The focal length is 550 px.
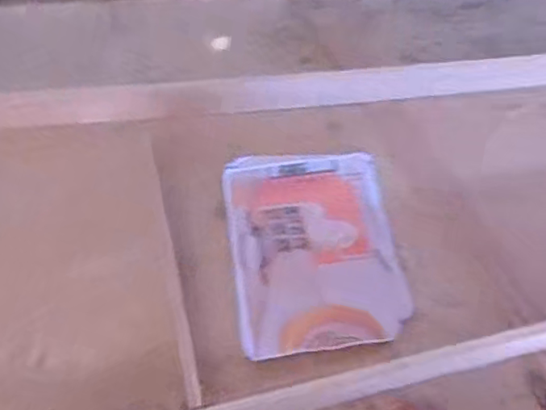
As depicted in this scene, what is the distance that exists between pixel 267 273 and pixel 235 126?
22.4cm

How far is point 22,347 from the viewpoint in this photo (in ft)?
2.19

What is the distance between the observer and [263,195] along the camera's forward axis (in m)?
0.78

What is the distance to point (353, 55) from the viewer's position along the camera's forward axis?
43.66 inches

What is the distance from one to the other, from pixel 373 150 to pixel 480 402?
15.04 inches

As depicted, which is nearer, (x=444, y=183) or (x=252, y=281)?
(x=252, y=281)

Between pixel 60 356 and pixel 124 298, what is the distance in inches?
3.80

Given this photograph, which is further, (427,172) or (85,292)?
(427,172)

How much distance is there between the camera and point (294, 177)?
804 millimetres

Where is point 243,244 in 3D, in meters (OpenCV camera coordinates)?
(-0.039, 0.051, 0.727)

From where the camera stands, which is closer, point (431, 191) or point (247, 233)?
point (247, 233)

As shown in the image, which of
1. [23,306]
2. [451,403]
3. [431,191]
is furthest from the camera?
[431,191]

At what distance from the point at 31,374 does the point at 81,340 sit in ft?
0.21

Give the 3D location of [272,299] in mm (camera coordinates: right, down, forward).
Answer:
(0, 117, 685)

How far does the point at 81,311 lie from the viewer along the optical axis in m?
0.67

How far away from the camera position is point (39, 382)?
2.109 ft

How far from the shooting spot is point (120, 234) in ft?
2.27

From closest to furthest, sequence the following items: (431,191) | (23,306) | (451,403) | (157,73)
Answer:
(451,403)
(23,306)
(431,191)
(157,73)

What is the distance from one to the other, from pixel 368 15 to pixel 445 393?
0.75 m

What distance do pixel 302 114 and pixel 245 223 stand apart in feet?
0.62

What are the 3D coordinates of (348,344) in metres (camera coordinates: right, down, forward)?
(0.092, 0.168, 0.666)

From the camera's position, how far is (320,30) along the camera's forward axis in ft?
3.59

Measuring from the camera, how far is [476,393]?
2.070ft
